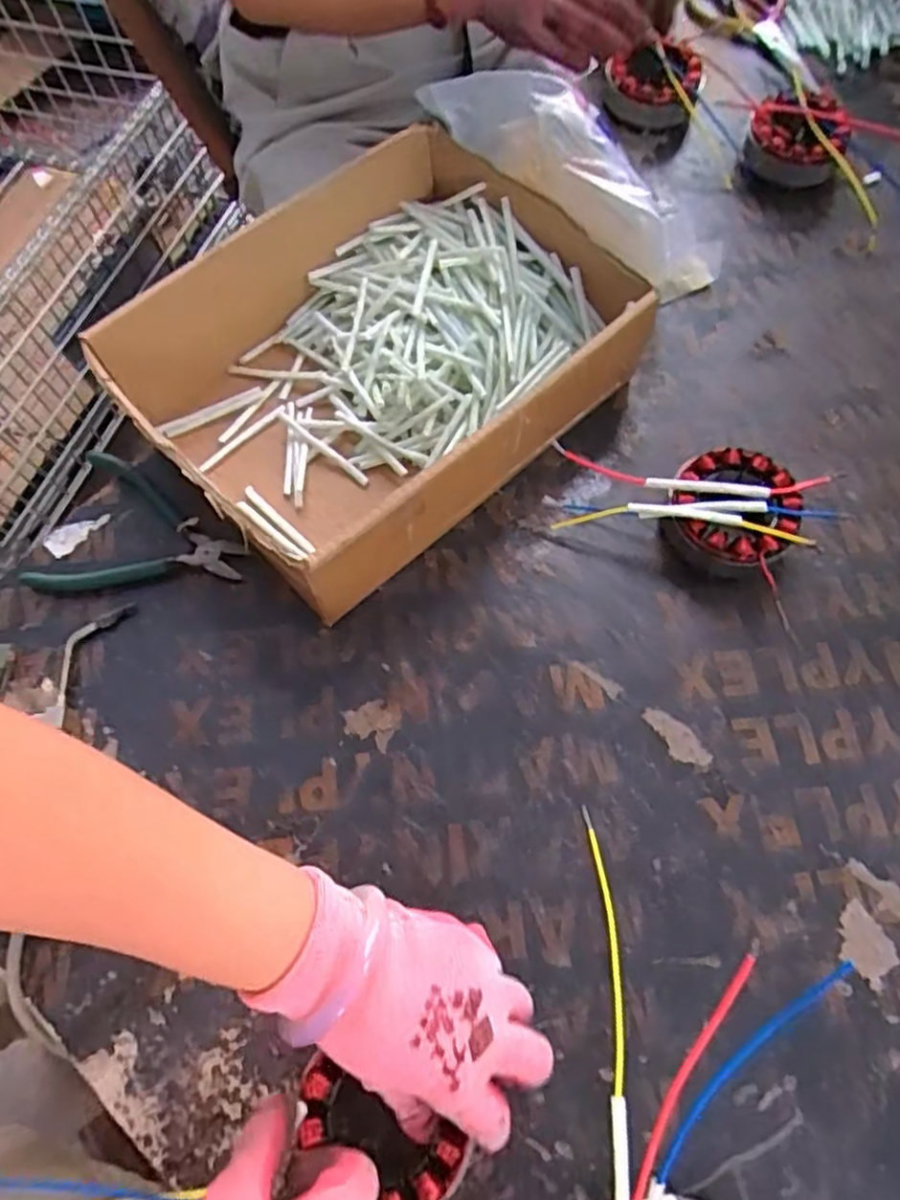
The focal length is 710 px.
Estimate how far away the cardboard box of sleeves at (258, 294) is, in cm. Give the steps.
Opposite edges: (199, 489), (547, 199)
Actual span across the view ≈ 33.3 cm
Span in the image = √((547 − 199)² + (489 − 199)²) = 453 px
Depth = focal length × actual span ÷ span in the image = 710 × 33.3 ÷ 453 = 52.2 cm
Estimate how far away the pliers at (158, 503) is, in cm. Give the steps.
Opposite edges: (19, 575), (242, 577)
Actual span across the view ≈ 16.2 cm
Span in the image = √((242 − 19)² + (577 − 575)²) = 223 px
Depth = focal length × actual span ÷ span in the image = 710 × 16.2 ÷ 223 = 51.6 cm
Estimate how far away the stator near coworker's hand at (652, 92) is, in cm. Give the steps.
Opposite edges: (602, 80), (703, 80)
Actual span across the view ≈ 9.6 cm
Span in the image = 703 − 602 = 101 px
Depth = focal length × actual span ÷ span in the image = 710 × 9.6 ÷ 101 = 67.5 cm
